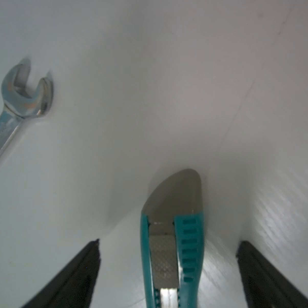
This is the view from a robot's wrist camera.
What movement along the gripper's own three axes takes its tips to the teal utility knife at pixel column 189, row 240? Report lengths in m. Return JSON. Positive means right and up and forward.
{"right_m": 0.01, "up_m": 0.01, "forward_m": 0.00}
